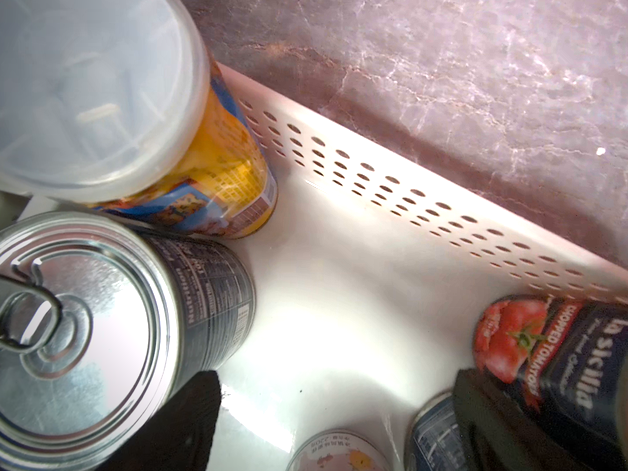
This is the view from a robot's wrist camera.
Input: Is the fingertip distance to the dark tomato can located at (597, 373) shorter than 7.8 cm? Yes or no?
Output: no
